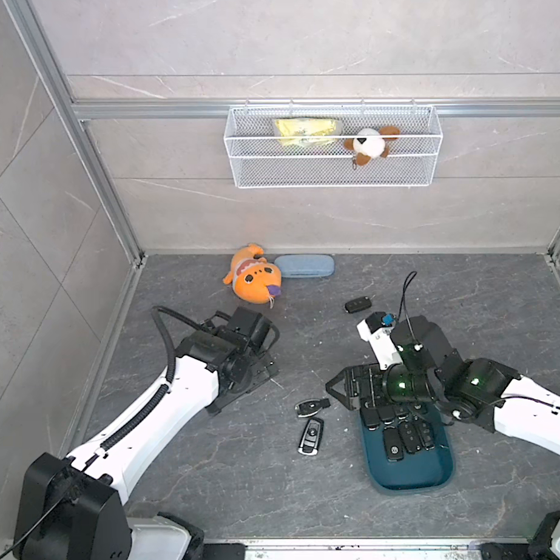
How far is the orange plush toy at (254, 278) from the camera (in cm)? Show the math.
Real span ≈ 11.8 cm
Edge pixels: (238, 297), (269, 260)
Span in the image = √((269 - 238)² + (297 - 260)²) = 48 px
Focal length ≈ 440 px
Distance = focal length × real span / span in the image = 440 × 11.8 / 48 = 108.2 cm
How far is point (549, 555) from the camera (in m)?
0.65
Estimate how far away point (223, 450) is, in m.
0.89
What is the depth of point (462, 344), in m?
1.05
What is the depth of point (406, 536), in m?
0.78
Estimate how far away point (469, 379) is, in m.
0.57
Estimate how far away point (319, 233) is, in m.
1.23
